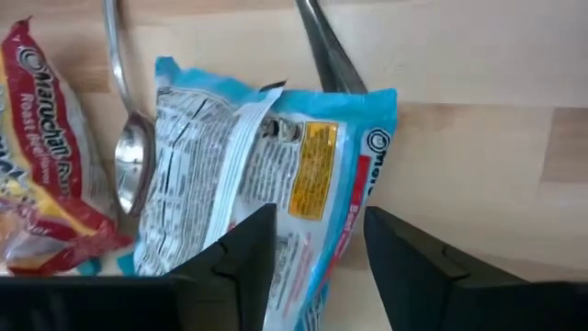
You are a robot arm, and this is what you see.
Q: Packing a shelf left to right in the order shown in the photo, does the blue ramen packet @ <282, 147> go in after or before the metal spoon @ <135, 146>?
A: after
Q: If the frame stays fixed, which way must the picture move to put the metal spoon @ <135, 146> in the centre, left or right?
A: right
